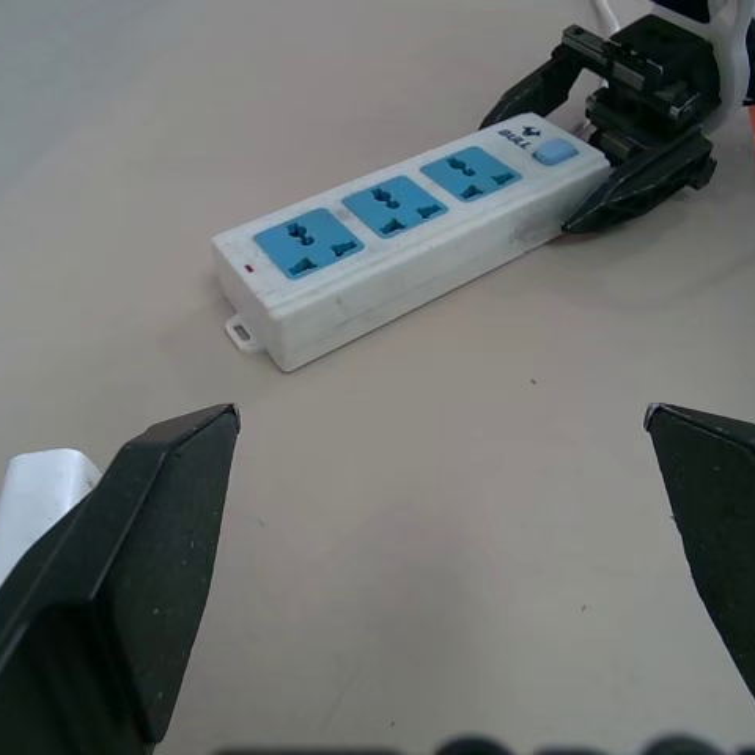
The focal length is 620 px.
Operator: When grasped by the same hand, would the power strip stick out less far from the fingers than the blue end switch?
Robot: no
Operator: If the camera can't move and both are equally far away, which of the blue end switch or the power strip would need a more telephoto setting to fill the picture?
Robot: the blue end switch
